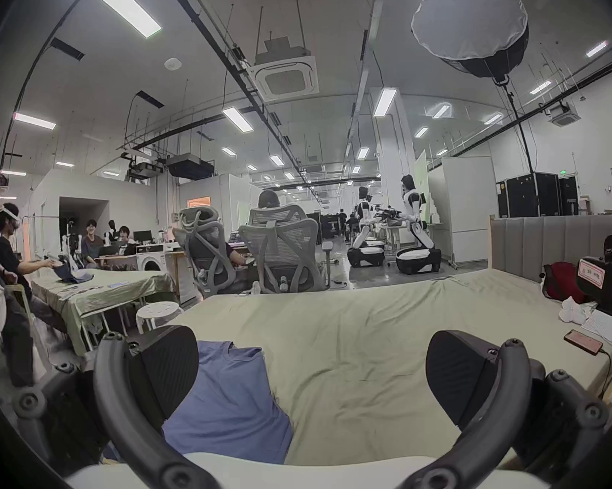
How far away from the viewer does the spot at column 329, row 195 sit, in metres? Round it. 8.5
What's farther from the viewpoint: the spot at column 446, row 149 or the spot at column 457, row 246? spot at column 446, row 149
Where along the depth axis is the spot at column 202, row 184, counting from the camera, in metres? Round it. 7.0
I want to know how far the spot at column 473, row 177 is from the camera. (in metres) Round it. 2.6
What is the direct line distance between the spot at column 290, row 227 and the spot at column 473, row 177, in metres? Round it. 3.2
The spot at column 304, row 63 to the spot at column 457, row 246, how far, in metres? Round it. 3.7
